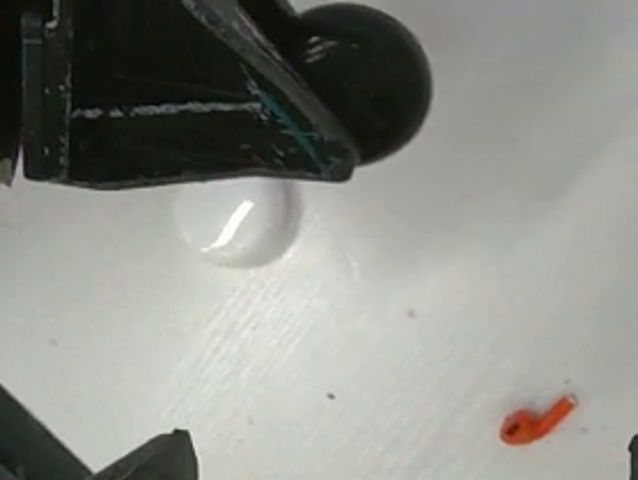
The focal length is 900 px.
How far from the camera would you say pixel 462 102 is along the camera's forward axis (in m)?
0.37

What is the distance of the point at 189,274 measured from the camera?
15.81 inches

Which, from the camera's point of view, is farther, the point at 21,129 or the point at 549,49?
the point at 549,49

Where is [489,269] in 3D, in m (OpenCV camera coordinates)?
(0.070, 0.012, 0.363)

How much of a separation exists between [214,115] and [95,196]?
195mm

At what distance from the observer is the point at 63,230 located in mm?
421

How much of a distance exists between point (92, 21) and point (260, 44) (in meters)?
0.04

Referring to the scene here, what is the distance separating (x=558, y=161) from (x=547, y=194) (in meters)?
0.01

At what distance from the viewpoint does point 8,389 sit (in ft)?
1.40

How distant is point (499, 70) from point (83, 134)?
7.65 inches

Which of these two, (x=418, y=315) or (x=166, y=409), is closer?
(x=418, y=315)

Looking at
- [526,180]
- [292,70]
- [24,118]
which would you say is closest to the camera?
[24,118]

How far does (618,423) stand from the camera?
343 mm

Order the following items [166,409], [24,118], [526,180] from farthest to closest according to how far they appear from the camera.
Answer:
[166,409] → [526,180] → [24,118]

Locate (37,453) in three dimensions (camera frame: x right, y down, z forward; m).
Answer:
(-0.129, 0.099, 0.422)

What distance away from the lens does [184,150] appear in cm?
24.4

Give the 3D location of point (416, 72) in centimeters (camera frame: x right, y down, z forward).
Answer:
(2.6, -4.4, 24.1)

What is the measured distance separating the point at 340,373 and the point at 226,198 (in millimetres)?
86

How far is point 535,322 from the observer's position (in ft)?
1.17

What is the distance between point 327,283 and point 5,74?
0.627ft

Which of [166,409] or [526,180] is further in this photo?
[166,409]

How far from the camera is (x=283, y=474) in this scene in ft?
1.26

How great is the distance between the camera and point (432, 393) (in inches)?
14.41
